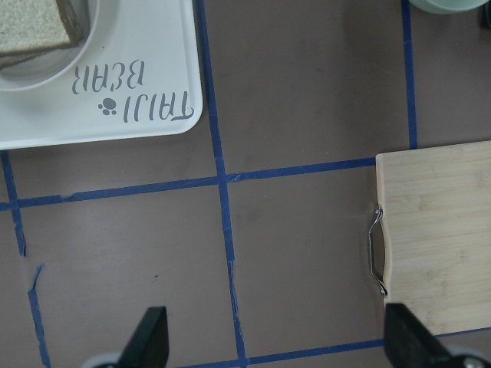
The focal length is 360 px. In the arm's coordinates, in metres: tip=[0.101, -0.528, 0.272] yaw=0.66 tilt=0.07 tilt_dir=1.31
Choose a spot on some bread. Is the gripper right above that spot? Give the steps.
Bread: pixel (36, 27)
Going straight down, the gripper lands at: (244, 216)
Offset right in the image ≈ -0.207 m
Offset up in the image ≈ 0.206 m
Image right, in the arm's axes = (cos(yaw), sin(yaw)) = (cos(0.66), sin(0.66)) = (0.790, 0.613)
Image up, in the arm's axes = (-sin(yaw), cos(yaw)) = (-0.613, 0.790)
Move = offset right · image right + offset up · image up = -0.207 · (0.790, 0.613) + 0.206 · (-0.613, 0.790) = (-0.290, 0.036) m
New position = tip + move = (0.101, -0.528) + (-0.290, 0.036) = (-0.189, -0.492) m
Length of the move = √((-0.290)² + 0.036²) = 0.292 m
Lined up (within 0.02 m)? 0.292 ≥ 0.02, so no
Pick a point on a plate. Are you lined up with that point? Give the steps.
Plate: pixel (29, 74)
Going straight down, the gripper lands at: (244, 216)
Offset right in the image ≈ -0.236 m
Offset up in the image ≈ 0.168 m
Image right, in the arm's axes = (cos(yaw), sin(yaw)) = (cos(0.66), sin(0.66)) = (0.790, 0.613)
Image up, in the arm's axes = (-sin(yaw), cos(yaw)) = (-0.613, 0.790)
Move = offset right · image right + offset up · image up = -0.236 · (0.790, 0.613) + 0.168 · (-0.613, 0.790) = (-0.289, -0.012) m
New position = tip + move = (0.101, -0.528) + (-0.289, -0.012) = (-0.188, -0.540) m
Length of the move = √((-0.289)² + (-0.012)²) = 0.289 m
Lined up (within 0.02 m)? 0.289 ≥ 0.02, so no
